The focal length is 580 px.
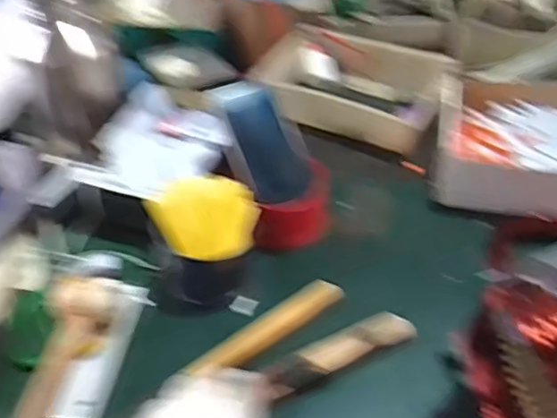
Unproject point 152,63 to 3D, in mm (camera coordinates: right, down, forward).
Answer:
(-190, -218, 876)

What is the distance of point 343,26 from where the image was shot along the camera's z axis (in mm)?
1020

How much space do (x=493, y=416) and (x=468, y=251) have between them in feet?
0.803

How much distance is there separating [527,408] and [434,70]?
524mm

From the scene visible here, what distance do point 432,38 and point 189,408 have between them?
0.774 metres

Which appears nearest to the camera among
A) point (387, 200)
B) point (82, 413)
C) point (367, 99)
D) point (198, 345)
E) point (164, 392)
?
point (164, 392)

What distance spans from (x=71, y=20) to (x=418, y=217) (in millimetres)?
492

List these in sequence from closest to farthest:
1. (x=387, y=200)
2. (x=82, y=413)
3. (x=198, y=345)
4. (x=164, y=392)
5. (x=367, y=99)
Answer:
(x=164, y=392), (x=82, y=413), (x=198, y=345), (x=387, y=200), (x=367, y=99)

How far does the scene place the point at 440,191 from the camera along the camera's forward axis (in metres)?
0.771

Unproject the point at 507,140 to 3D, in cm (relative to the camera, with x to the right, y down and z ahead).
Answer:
(28.7, -8.5, 72.9)

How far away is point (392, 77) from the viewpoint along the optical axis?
87.4 cm

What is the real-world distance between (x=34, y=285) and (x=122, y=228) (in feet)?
0.407

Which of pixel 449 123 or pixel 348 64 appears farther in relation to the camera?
pixel 348 64

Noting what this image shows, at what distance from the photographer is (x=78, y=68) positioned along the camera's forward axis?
29.81 inches

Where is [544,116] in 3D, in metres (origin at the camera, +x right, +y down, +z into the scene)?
(0.353, -0.122, 0.772)

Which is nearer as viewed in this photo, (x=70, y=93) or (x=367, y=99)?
(x=70, y=93)

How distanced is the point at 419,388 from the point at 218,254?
0.237 metres

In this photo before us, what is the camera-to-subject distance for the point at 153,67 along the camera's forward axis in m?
0.875

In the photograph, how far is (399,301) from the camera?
71.6 cm

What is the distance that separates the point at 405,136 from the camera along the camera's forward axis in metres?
0.779

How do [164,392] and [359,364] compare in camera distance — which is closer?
[164,392]

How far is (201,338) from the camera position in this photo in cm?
60.3

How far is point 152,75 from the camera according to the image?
872mm
